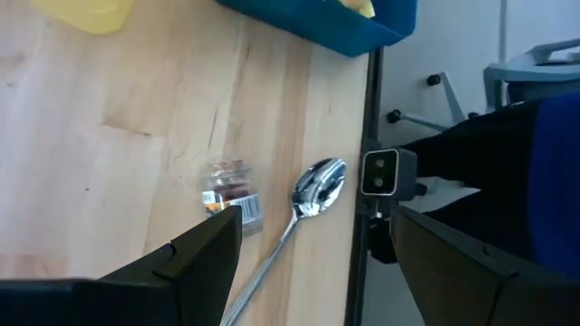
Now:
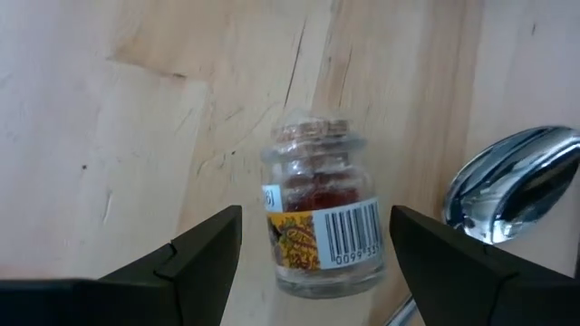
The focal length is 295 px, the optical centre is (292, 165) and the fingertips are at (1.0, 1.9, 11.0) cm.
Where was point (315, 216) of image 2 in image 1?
[230, 203]
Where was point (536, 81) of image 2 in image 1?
[330, 137]
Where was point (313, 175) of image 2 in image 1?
[227, 185]
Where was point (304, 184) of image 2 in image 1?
[223, 189]
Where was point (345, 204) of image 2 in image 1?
[243, 197]
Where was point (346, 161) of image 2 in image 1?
[243, 178]
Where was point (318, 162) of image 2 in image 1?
[230, 179]
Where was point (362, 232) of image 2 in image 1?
[251, 208]
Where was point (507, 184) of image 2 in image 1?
[315, 186]
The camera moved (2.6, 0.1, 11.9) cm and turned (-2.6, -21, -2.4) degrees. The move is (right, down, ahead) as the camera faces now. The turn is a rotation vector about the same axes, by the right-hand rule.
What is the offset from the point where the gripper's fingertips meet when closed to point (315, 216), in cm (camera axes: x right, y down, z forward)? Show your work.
In image 1: (230, 203)
Lens distortion: small
Without the rotation = (230, 203) rotated by (2.6, 21, 2.4) degrees = (338, 189)
Parallax in y = 189 - 216 = -27 px
Pixels from centre = 189 - 165 = 24 px
Depth = (focal length * move down - pixels from centre * move ahead) / parallax = (295 * 0.1 - 24 * 11.9) / (-27) = (29.5 - 285.6) / (-27) = -256.1 / (-27) = 9.5 cm
Right of the camera = (x - centre x) * depth / focal length = (315 - 292) * 9.5 / 295 = 0.7 cm
Down from the camera = (y - centre y) * depth / focal length = (216 - 165) * 9.5 / 295 = 1.6 cm
Offset = (right, down, depth) - fingertips = (0.7, 1.6, 9.5) - (1.0, 1.9, 11.0) = (-0.3, -0.3, -1.5) cm
Would the fingertips close on that exact spot? yes
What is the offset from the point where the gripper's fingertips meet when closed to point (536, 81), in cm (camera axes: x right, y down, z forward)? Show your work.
In image 1: (330, 137)
Lens distortion: small
Without the rotation = (330, 137) rotated by (2.6, 21, 2.4) degrees = (453, 123)
Parallax in x = 453 - 536 = -83 px
Pixels from centre = 453 - 292 = 161 px
Depth = (focal length * move right - pixels from centre * move ahead) / parallax = (295 * 2.6 - 161 * 11.9) / (-83) = (767 - 1915.9) / (-83) = -1148.9 / (-83) = 13.8 cm
Right of the camera: about 11.6 cm
Down from the camera: about -4.0 cm
Offset = (right, down, depth) - fingertips = (11.6, -4.0, 13.8) - (1.0, 1.9, 11.0) = (10.6, -5.9, 2.8) cm
Would the fingertips close on that exact spot? no
